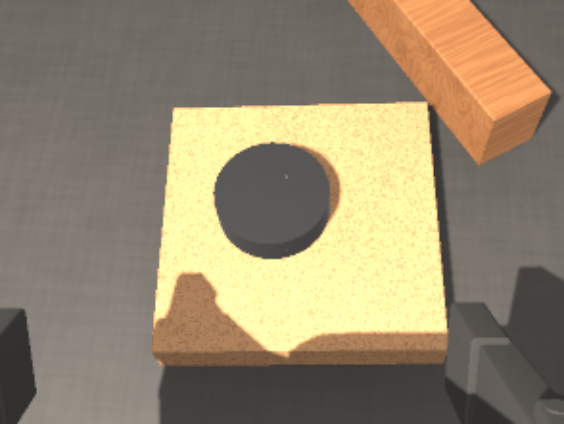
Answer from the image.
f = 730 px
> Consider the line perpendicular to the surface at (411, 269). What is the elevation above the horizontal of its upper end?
~90 degrees
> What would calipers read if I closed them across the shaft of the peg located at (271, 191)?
~4.6cm
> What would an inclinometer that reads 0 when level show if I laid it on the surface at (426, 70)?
~90 degrees
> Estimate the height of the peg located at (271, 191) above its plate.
~1.4cm
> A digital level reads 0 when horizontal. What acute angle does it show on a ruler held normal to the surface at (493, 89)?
~90 degrees
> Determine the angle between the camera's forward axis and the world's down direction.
~29 degrees
